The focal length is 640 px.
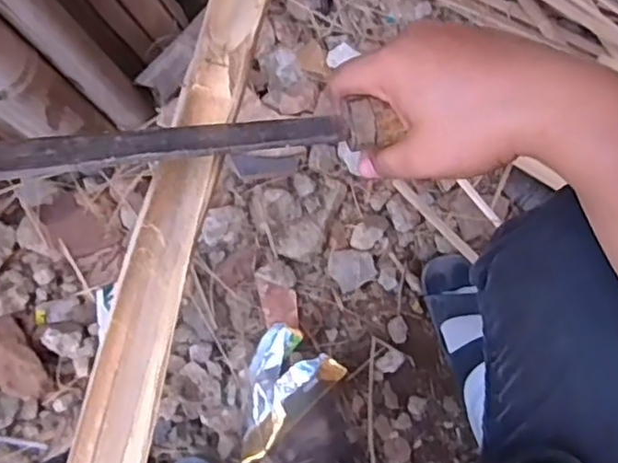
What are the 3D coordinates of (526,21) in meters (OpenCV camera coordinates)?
(0.286, -0.273, 0.788)

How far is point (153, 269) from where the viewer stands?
0.372 meters

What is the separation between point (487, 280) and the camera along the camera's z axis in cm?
43.0

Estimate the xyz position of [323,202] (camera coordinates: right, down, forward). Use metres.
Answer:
(0.025, -0.036, 0.800)

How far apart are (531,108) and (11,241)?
686mm

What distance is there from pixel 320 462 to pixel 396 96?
0.536m

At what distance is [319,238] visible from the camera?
795 millimetres

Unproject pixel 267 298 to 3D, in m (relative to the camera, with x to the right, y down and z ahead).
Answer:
(-0.043, 0.080, 0.786)

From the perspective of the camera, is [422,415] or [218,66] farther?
[422,415]

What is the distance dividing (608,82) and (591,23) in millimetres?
550

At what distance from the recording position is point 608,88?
0.921 feet

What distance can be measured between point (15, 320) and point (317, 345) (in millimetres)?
340

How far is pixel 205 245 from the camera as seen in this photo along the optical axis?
790mm

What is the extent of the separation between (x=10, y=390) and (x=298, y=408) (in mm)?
314

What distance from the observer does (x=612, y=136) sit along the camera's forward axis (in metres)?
0.274

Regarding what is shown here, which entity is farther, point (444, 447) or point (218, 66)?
point (444, 447)

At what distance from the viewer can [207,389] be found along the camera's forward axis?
0.778 m

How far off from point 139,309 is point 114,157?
0.087 metres

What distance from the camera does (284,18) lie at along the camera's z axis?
833mm

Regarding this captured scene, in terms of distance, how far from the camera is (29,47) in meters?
0.664
